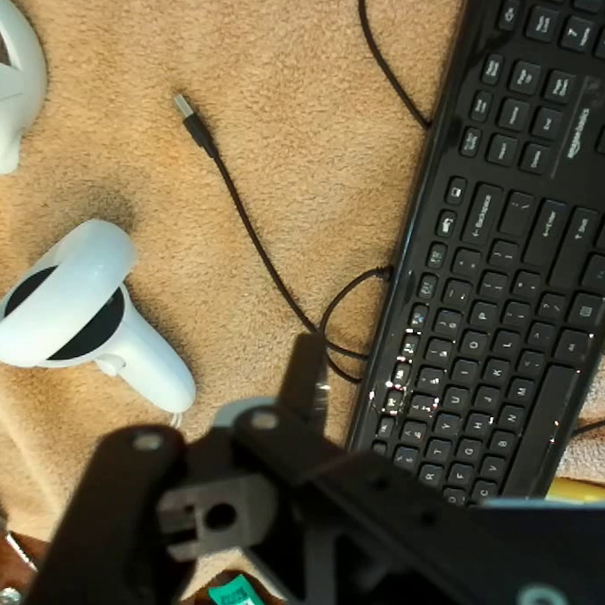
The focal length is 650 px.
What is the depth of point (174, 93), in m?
0.359
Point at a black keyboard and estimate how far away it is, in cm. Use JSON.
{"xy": [531, 223], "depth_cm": 36.0}
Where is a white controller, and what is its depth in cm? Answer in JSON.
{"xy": [60, 312], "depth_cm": 32.3}
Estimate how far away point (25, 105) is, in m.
0.350
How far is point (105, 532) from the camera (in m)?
0.087
